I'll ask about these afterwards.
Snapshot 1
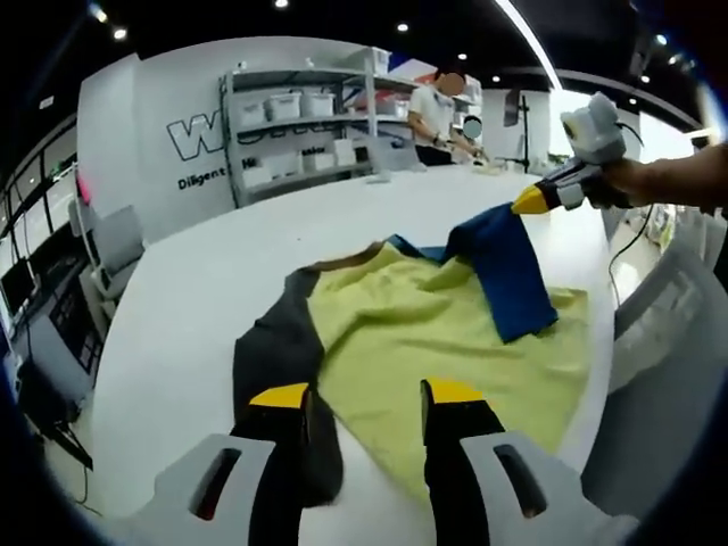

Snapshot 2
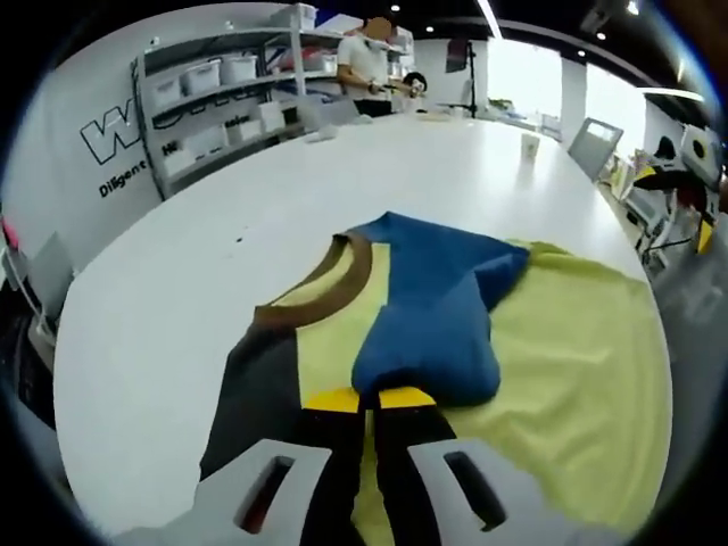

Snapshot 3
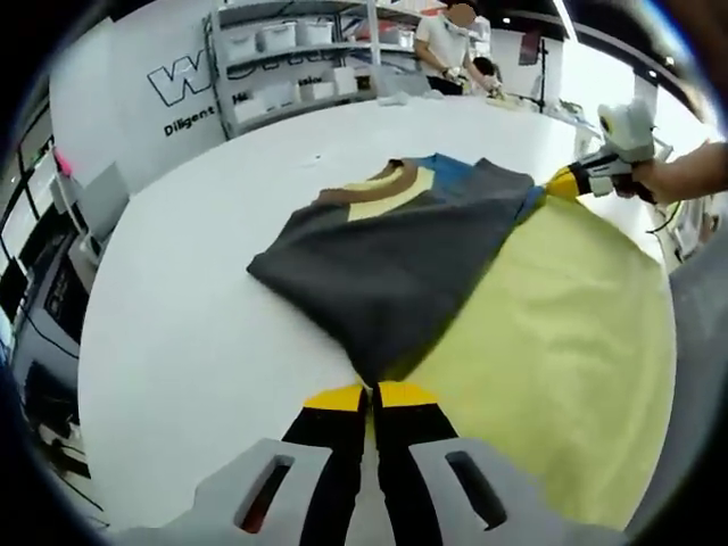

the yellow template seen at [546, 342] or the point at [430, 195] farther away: the point at [430, 195]
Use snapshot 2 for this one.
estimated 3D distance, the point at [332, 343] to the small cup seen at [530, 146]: 76.7 cm
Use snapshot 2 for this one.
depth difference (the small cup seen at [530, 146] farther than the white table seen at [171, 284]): 29.1 cm
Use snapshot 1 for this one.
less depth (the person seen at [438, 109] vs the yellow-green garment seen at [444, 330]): the yellow-green garment
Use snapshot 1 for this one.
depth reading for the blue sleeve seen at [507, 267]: 25.6 cm
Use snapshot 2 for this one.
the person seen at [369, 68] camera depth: 117.9 cm
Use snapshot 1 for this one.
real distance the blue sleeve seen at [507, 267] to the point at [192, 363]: 39.8 cm
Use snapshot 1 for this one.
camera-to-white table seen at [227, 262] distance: 45.2 cm
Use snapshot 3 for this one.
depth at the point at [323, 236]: 20.3 cm
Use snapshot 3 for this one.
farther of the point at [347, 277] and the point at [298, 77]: the point at [298, 77]
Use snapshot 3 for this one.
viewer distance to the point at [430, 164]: 30.3 cm
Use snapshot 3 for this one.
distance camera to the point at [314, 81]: 205.5 cm
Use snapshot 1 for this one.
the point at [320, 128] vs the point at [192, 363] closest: the point at [192, 363]
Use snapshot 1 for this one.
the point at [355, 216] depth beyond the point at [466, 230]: 33.3 cm
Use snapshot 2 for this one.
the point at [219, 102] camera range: 167.6 cm
